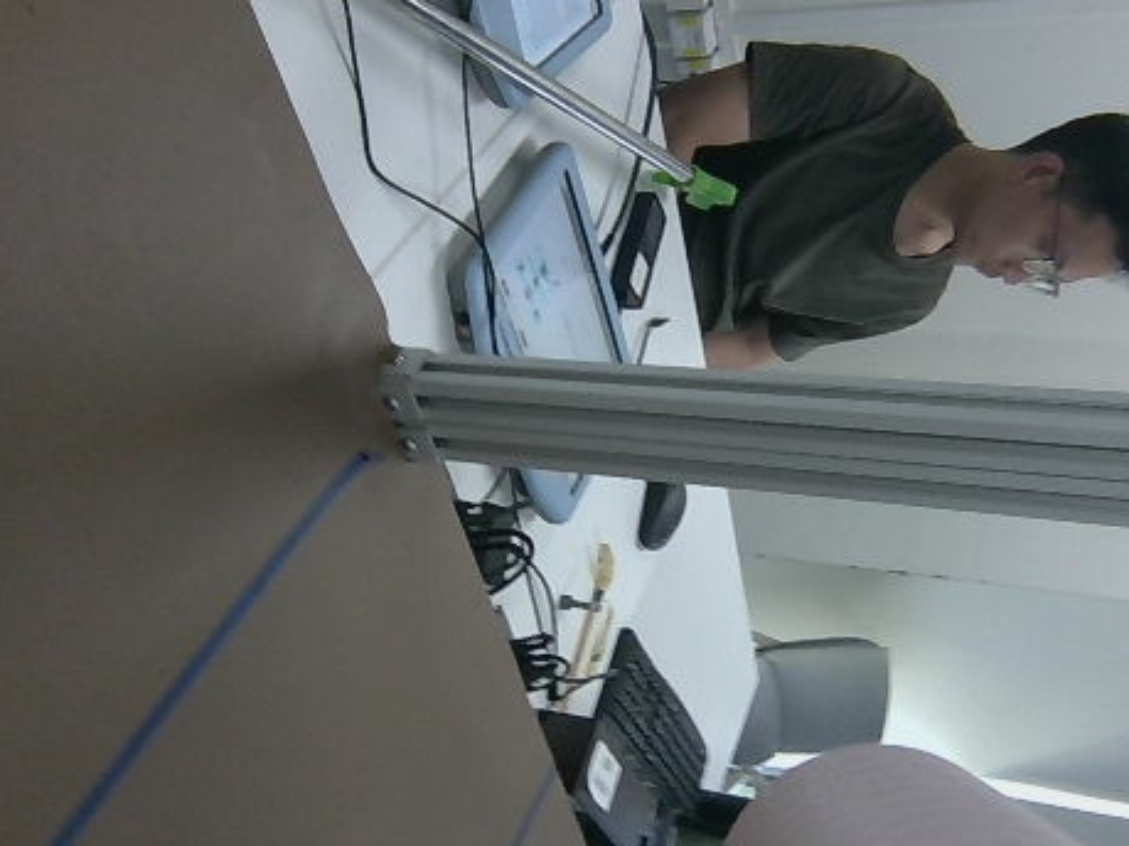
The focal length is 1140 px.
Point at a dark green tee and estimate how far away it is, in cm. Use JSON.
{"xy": [852, 124], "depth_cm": 146.8}
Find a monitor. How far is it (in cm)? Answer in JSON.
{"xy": [539, 6], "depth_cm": 94.0}
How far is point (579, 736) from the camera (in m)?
1.121
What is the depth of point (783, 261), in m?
1.618
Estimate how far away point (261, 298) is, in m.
0.557
